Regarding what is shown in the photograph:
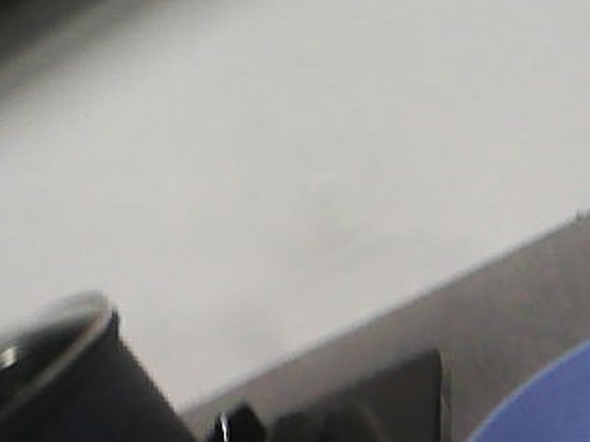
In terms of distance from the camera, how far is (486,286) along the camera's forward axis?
56.3 centimetres

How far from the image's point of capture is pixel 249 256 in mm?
631

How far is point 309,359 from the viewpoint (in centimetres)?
63.0

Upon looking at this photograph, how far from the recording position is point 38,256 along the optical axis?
25.57 inches

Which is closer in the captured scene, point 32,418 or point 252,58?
point 32,418

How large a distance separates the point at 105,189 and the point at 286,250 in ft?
0.425

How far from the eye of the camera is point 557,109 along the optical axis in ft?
1.867

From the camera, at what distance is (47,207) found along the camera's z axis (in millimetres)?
636

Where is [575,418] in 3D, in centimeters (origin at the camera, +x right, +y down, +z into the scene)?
(9.2, 6.5, 29.8)

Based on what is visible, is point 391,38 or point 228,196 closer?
point 391,38

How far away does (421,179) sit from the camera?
596 mm

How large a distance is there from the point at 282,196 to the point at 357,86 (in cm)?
9.0

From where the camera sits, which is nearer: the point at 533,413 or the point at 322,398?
the point at 533,413

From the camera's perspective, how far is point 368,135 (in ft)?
1.938

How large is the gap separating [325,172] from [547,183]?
0.474 ft

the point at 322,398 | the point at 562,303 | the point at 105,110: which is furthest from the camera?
the point at 105,110

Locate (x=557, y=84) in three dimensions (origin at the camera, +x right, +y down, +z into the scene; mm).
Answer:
(163, -85, 564)

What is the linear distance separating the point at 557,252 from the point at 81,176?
0.317 m

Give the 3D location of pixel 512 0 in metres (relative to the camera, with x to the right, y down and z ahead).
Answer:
(0.132, -0.133, 0.551)

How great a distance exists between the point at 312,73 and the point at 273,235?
115 millimetres

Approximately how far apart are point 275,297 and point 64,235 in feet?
0.500

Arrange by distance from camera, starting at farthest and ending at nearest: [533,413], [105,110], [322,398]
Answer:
1. [105,110]
2. [322,398]
3. [533,413]

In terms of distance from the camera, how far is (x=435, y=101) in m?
0.577
